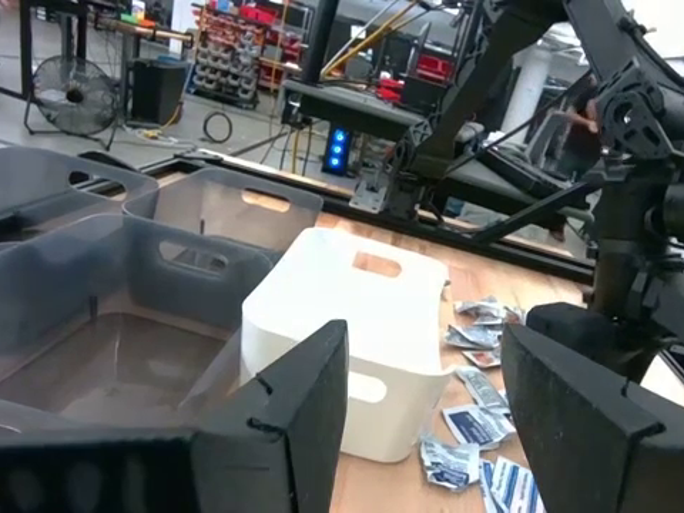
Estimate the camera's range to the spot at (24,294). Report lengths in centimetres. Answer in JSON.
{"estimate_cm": 33.2}
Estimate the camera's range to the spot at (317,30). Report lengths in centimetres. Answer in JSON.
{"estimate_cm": 113.3}
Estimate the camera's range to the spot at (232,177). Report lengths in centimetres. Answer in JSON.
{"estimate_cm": 57.2}
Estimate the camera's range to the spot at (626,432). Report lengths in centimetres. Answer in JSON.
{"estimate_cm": 5.7}
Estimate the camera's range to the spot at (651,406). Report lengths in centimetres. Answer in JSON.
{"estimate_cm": 6.2}
